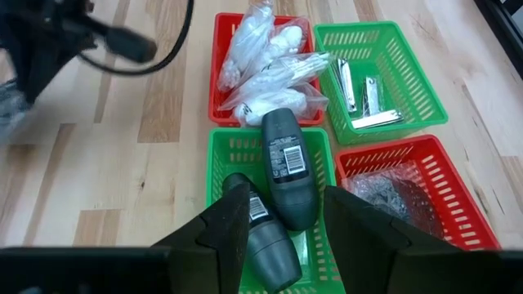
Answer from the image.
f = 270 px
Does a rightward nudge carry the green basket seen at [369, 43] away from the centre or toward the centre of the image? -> away from the centre
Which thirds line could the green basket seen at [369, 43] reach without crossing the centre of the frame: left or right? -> right
